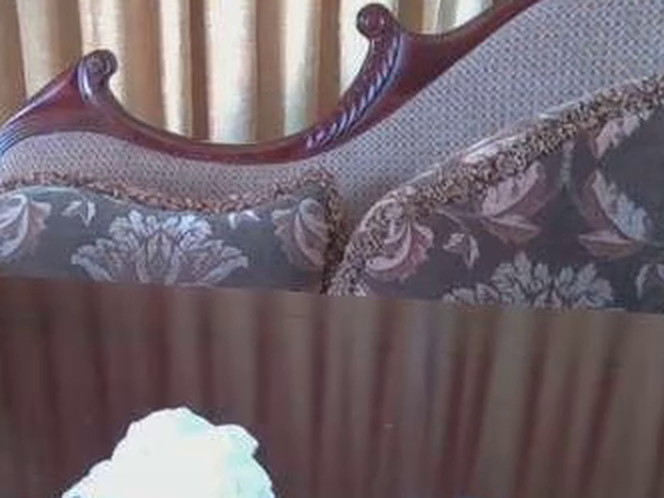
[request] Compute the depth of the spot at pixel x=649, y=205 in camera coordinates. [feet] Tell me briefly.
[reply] Depth: 4.2 feet.
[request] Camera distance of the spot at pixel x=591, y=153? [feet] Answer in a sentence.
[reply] The depth is 4.3 feet.
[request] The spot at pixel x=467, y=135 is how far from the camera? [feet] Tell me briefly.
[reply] 4.9 feet or so.
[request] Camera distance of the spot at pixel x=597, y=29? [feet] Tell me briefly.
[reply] 4.8 feet from the camera.
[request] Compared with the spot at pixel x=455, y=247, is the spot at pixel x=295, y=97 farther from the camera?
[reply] yep
